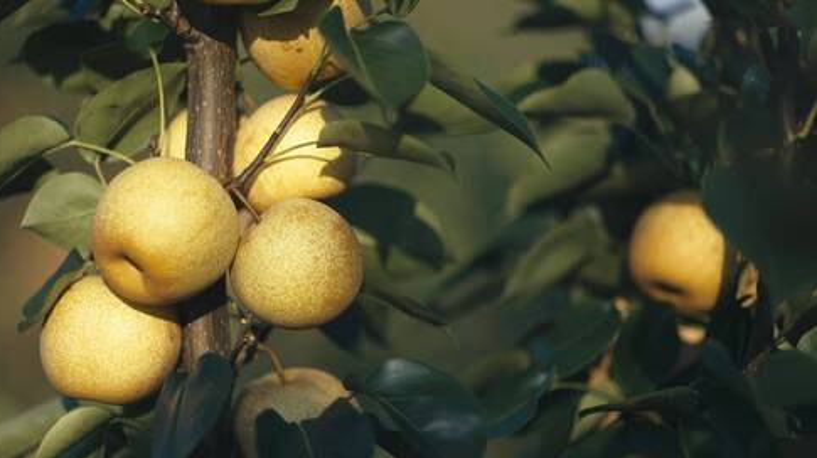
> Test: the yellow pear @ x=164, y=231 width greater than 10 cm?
Nope.
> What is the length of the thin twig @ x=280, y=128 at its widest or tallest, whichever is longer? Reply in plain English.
It measures roughly 9.9 cm.
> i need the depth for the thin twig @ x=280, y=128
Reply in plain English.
Approximately 113.1 cm.
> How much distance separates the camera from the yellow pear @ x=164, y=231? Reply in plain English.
Approximately 107.0 cm.
